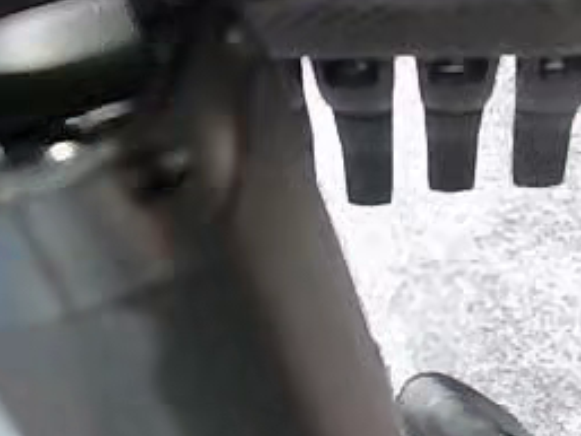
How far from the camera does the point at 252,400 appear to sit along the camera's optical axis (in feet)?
0.21

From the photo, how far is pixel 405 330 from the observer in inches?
22.30

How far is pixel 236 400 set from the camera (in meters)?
0.06

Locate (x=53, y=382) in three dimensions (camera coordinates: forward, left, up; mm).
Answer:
(61, 20, -14)

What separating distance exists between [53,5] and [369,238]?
55.2 cm

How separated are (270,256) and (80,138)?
0.02m

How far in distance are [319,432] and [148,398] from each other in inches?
0.77

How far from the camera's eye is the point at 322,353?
0.07 metres

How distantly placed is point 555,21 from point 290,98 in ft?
0.09

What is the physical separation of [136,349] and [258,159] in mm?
19

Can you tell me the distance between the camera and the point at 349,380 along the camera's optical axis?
2.96 inches

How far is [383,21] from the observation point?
6.6cm

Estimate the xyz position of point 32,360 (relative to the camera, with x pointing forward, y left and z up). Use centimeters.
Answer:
(6.0, 2.1, -1.2)

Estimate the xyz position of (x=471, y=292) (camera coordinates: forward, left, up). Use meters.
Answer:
(0.561, -0.153, -0.063)

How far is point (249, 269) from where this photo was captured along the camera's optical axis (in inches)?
2.41

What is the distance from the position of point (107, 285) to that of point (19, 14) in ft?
0.07

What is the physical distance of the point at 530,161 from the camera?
140 mm

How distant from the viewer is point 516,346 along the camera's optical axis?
53.8cm
